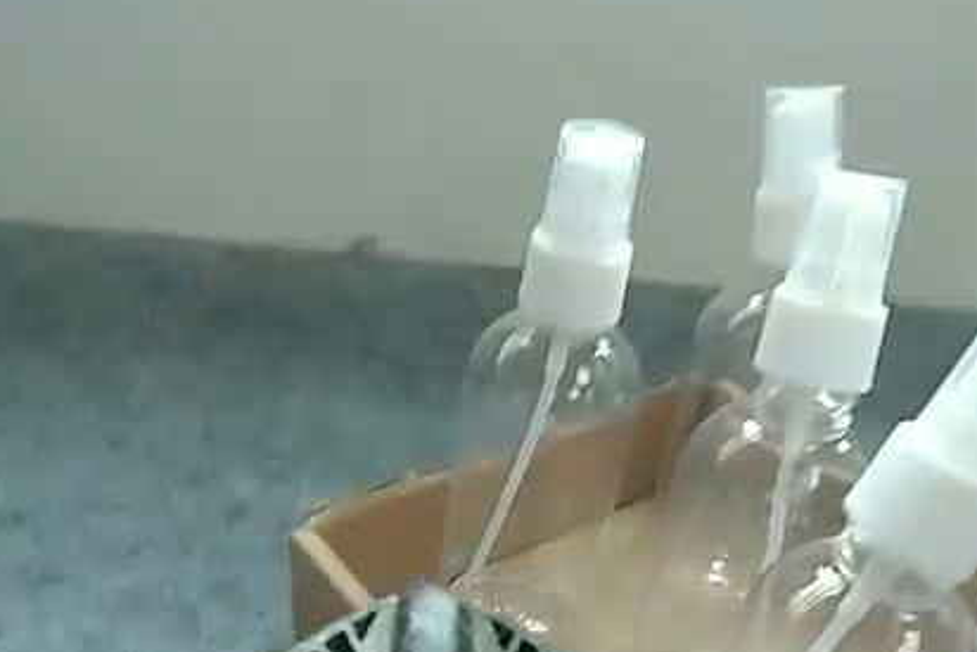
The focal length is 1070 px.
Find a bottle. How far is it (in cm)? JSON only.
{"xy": [553, 397], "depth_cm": 23.7}
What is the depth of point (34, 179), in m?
0.436
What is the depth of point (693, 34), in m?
0.420
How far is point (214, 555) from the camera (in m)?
0.300
